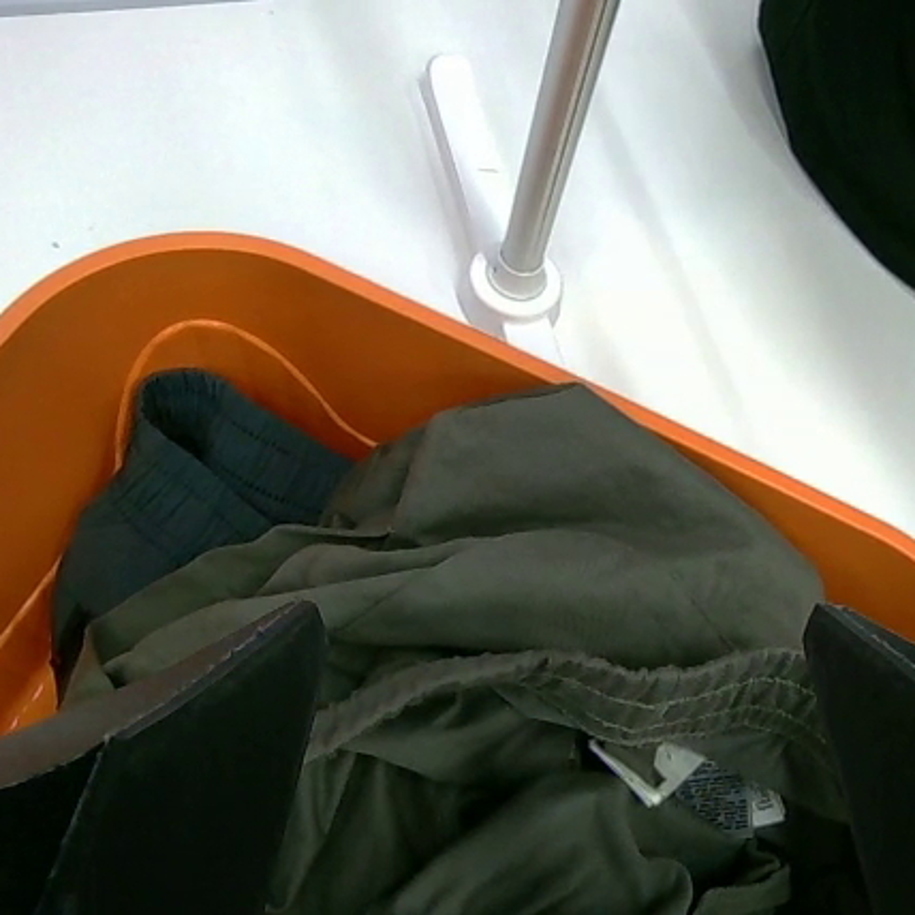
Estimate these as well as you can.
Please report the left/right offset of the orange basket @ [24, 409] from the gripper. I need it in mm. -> 196 mm left
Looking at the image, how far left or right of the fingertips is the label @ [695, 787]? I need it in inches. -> 1.7 in right
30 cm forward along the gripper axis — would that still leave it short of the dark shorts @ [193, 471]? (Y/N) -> N
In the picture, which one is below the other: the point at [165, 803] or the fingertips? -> the point at [165, 803]
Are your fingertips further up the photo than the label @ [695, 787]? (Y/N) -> Y
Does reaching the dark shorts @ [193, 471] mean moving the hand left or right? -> left
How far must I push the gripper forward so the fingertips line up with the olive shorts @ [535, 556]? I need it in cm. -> ~8.7 cm
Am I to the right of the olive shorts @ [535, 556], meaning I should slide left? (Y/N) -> Y
